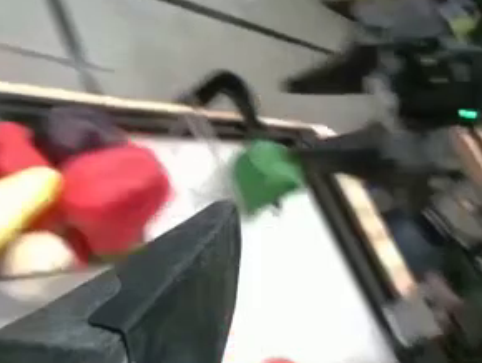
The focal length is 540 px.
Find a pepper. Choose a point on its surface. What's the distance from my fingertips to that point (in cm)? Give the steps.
Where the fingertips would meet: at (369, 227), depth ~ 11.0 cm
Pepper: at (117, 183), depth ~ 38.1 cm
Ahead = object depth - fingertip depth = 38.1 - 11.0 = 27.1 cm
Right of the fingertips ~ -15.4 cm
Down from the fingertips ~ 1.7 cm
Total distance = sqrt(ahead**2 + right**2 + down**2) = sqrt(27.1**2 + (-15.4)**2 + 1.7**2) = 31.2 cm
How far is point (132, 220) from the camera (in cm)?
39.1
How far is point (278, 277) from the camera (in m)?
0.61
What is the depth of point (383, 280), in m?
0.78
